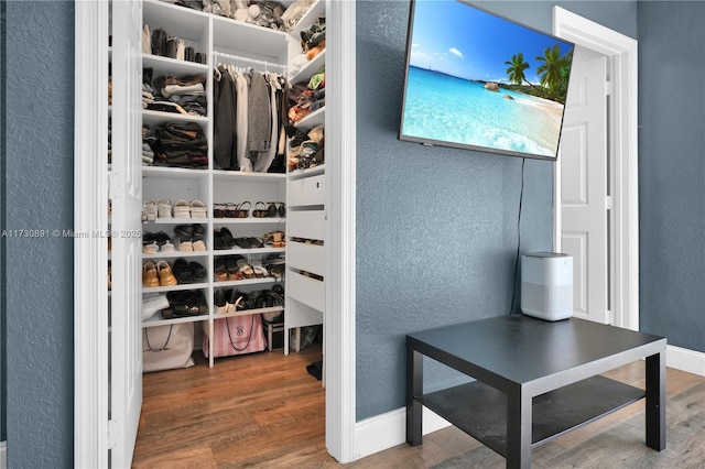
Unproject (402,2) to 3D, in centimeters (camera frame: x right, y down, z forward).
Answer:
(21, -99, 176)

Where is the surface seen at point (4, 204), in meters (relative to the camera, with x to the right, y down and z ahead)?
(-1.00, -0.09, 1.18)

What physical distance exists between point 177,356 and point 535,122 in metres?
2.50

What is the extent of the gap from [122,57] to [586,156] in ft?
9.33

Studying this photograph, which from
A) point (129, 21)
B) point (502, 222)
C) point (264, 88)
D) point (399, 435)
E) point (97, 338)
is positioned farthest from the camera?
point (264, 88)

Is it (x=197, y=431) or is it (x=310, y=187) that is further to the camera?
(x=310, y=187)

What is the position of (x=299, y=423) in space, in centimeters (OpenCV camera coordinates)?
(-25, 88, 193)

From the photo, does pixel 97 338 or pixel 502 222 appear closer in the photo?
pixel 97 338

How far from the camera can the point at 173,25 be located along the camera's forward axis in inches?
111

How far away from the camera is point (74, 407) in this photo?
122 centimetres

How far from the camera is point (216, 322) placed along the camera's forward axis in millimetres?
2814

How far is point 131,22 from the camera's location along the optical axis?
1543 millimetres

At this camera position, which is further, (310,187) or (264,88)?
(264,88)

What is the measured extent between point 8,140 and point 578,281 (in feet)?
10.6

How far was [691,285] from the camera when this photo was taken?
2.51m

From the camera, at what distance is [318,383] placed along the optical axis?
7.80 ft

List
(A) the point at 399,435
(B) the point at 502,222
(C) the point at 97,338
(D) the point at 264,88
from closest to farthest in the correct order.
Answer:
(C) the point at 97,338
(A) the point at 399,435
(B) the point at 502,222
(D) the point at 264,88

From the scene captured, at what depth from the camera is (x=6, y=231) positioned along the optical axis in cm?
115

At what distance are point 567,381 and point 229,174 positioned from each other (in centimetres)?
229

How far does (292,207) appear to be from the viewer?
280 cm

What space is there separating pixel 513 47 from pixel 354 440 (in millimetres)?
1803

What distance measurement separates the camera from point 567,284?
197cm

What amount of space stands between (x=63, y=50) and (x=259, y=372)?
198cm
